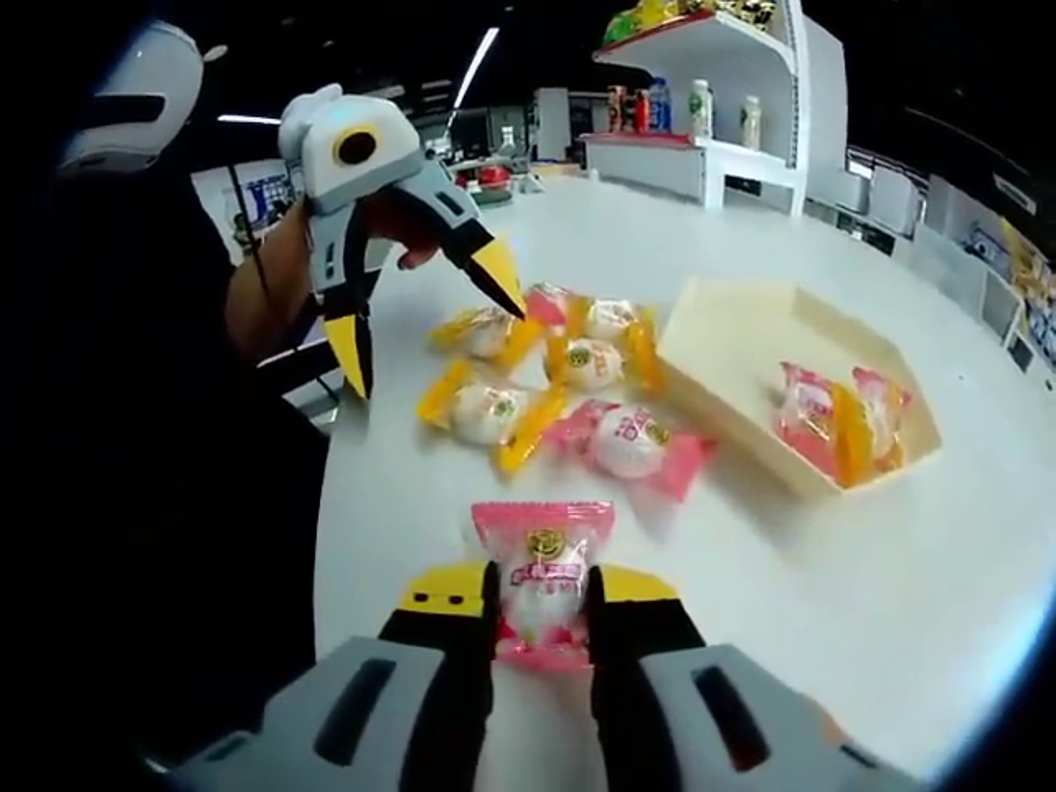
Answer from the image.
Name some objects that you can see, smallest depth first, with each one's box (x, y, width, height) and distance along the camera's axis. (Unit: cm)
yellow candy packet: [417, 358, 149, 117], 16.3 cm
beige octagonal tray: [658, 279, 284, 219], 21.4 cm
yellow candy packet: [431, 307, 112, 66], 21.7 cm
red can: [634, 89, 16, 45], 79.8 cm

